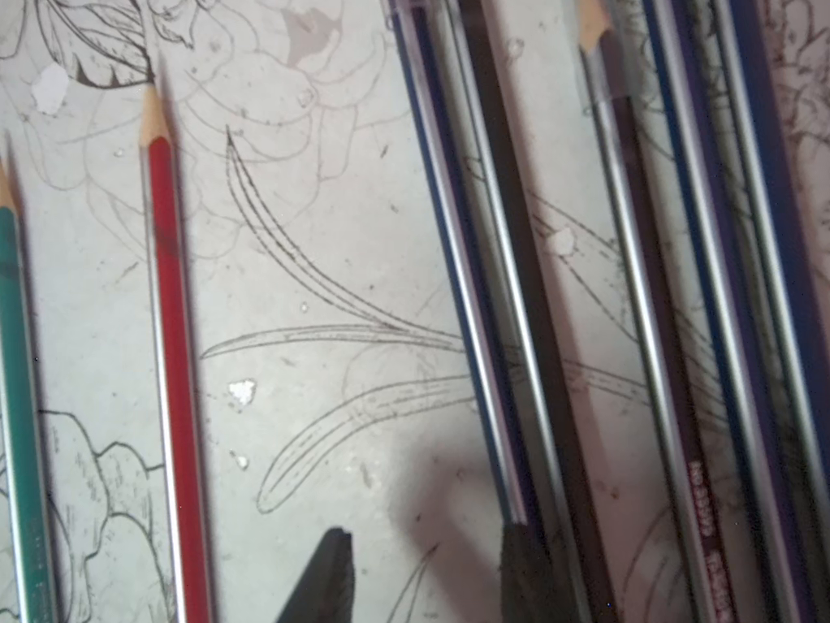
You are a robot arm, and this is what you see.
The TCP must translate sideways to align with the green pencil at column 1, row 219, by 0.105 m to the left.
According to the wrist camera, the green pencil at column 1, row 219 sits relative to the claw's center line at 0.034 m up.
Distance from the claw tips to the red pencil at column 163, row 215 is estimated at 0.087 m.
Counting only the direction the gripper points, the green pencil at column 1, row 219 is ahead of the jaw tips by 0.060 m.
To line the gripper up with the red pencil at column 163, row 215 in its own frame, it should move 0.059 m to the left and 0.039 m up.
